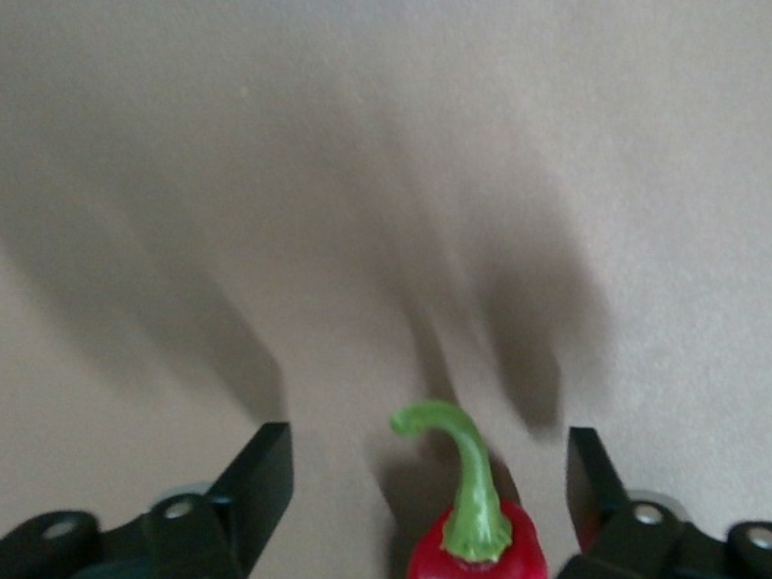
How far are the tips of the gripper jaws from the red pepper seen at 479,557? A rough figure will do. Around 3 centimetres.
